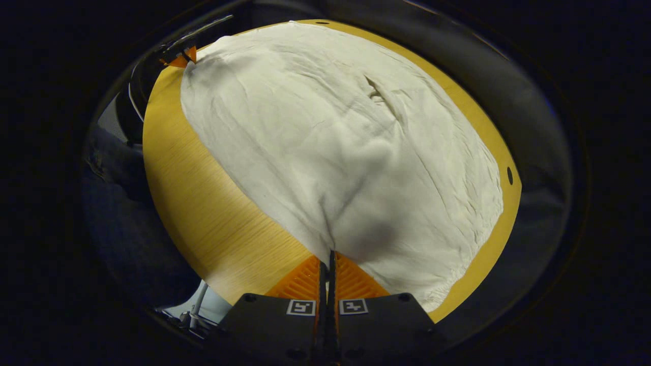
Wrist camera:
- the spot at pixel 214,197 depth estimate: 15.7 cm
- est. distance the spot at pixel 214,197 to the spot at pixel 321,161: 13.3 cm
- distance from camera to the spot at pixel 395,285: 16.4 cm
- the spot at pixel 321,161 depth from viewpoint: 17.0 cm
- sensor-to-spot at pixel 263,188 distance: 16.0 cm
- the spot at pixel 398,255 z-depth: 17.0 cm
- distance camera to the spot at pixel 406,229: 17.4 cm
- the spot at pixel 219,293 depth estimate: 14.2 cm
